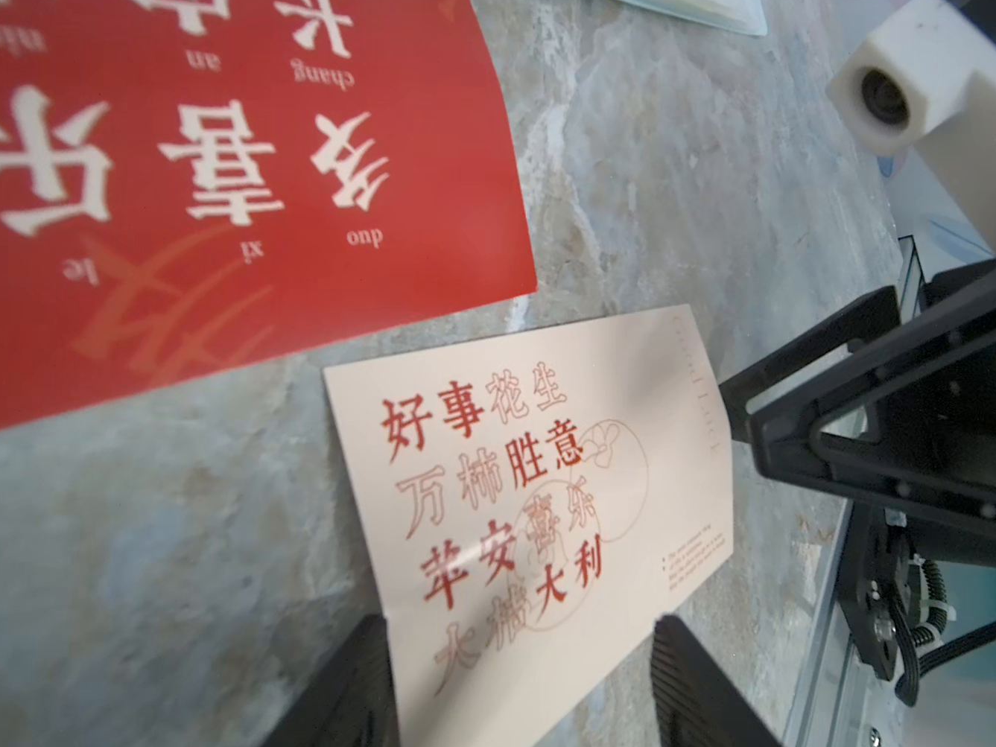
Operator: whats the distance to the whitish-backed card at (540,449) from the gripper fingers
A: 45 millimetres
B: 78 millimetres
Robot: A
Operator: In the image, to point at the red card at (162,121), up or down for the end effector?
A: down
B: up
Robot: B
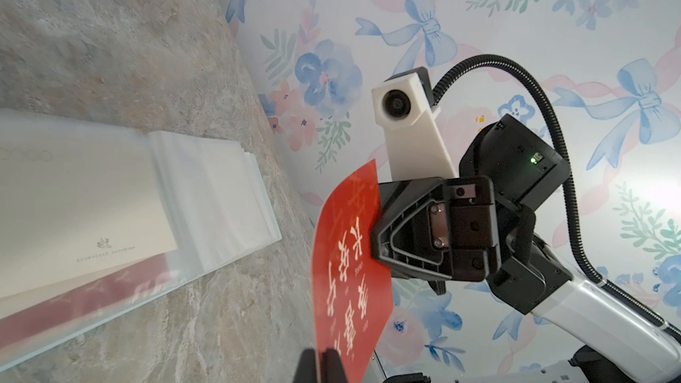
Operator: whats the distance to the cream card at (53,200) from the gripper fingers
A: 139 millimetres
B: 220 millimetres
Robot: B
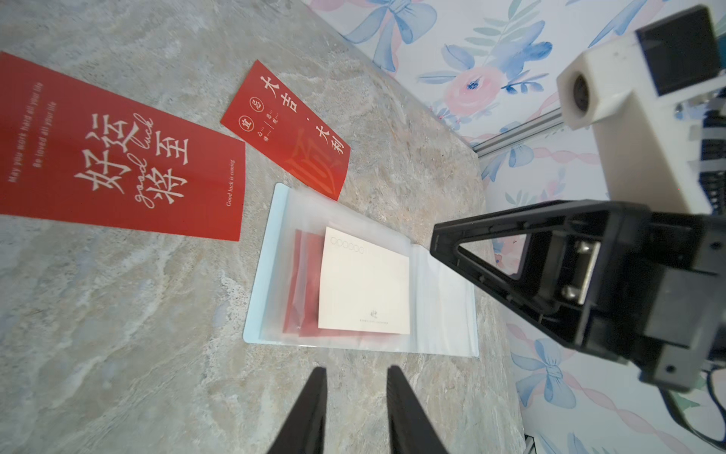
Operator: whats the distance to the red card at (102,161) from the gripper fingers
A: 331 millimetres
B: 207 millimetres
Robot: B
